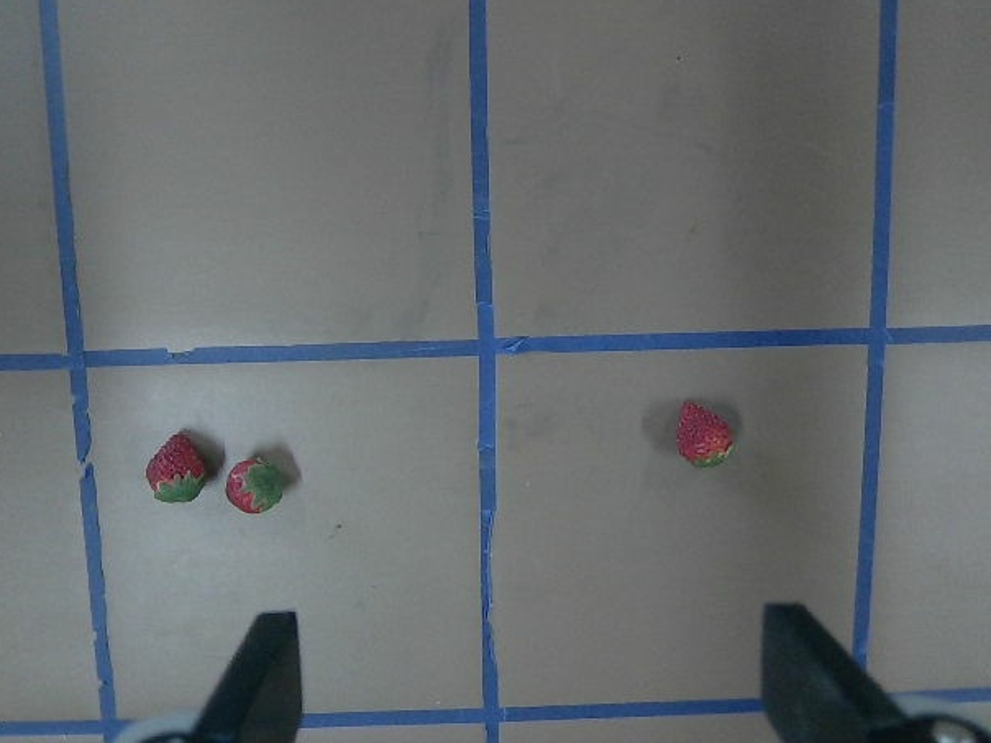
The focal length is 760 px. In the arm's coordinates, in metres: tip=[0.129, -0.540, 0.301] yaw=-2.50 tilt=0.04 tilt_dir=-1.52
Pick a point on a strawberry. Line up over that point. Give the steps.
Strawberry: pixel (704, 435)
Spot straight below the gripper: (481, 413)
Gap right in the picture ≈ 0.127 m
Gap up in the picture ≈ -0.012 m
Picture right, in the arm's axes = (cos(yaw), sin(yaw)) = (cos(-2.50), sin(-2.50)) = (-0.801, -0.598)
Picture up, in the arm's axes = (-sin(yaw), cos(yaw)) = (0.598, -0.801)
Move = gap right * picture right + gap up * picture up = 0.127 * (-0.801, -0.598) + (-0.012) * (0.598, -0.801) = (-0.109, -0.066) m
New position = tip + move = (0.129, -0.540) + (-0.109, -0.066) = (0.020, -0.606) m
Length of the move = sqrt((-0.109)^2 + (-0.066)^2) = 0.127 m
Lined up before moving (within 0.02 m)? 0.127 >= 0.02, so no
